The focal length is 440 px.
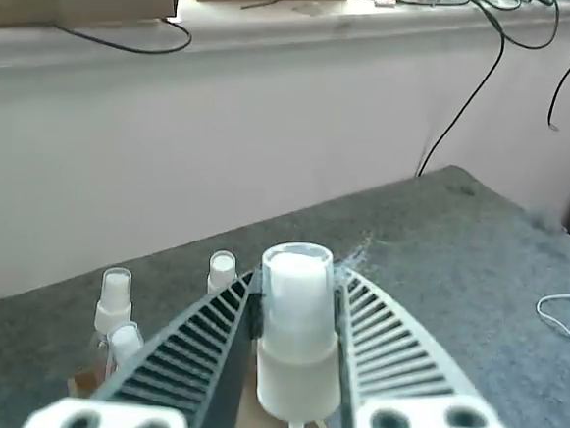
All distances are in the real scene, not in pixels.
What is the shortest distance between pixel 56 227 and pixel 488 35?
62.8 cm

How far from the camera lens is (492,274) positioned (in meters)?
0.551

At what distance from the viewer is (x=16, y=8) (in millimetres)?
306

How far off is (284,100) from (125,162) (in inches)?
7.61

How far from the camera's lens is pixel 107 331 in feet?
0.956

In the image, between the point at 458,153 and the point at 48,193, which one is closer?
the point at 48,193

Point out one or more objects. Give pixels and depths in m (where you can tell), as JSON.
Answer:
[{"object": "white wall", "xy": [210, 148], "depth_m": 0.495}, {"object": "thin white cable", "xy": [560, 296]}, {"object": "ledge", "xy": [259, 31], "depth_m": 0.433}]

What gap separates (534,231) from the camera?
0.634m

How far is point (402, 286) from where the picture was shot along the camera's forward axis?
520 millimetres

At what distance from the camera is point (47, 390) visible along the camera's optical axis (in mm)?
379

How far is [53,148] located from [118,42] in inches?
4.83

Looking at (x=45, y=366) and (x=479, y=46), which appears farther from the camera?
(x=479, y=46)

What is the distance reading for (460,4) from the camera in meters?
0.559

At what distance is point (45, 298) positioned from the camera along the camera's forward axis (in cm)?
46.3

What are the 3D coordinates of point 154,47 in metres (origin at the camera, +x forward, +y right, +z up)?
(0.361, -0.106, 0.135)

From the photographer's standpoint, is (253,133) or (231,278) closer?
(231,278)

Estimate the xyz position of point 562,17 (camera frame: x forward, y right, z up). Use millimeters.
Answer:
(693, 430, 305)

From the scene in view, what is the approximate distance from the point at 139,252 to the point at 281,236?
17.8cm
